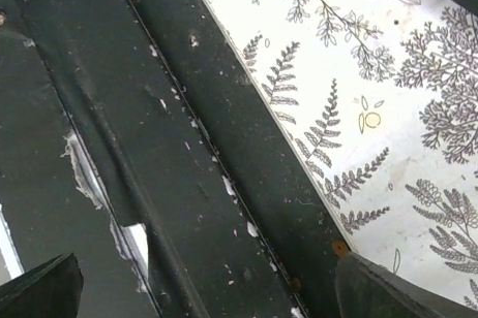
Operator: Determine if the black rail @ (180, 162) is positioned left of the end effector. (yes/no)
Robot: yes
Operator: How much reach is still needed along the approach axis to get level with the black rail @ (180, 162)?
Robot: roughly 0.085 m
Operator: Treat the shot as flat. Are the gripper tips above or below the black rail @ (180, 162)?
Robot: below
